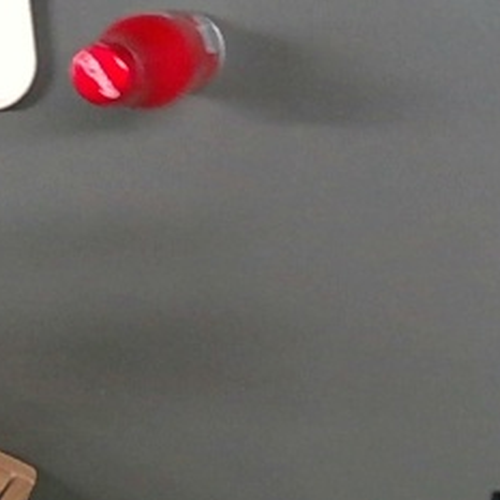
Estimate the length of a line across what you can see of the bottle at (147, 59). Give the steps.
Real size ≈ 4.9 cm
Edge pixels: (143, 13), (151, 105)
Size in the image = sqrt((151 - 143)^2 + (105 - 13)^2) = 92 px
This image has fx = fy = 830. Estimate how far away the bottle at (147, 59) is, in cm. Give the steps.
Distance = focal length * real size / size in the image = 830 * 4.9 / 92 = 44.2 cm
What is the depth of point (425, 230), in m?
0.564
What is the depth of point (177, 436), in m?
0.617
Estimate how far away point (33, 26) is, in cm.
54.3
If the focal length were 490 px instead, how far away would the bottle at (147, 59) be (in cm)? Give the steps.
Distance = focal length * real size / size in the image = 490 * 4.9 / 92 = 26.1 cm
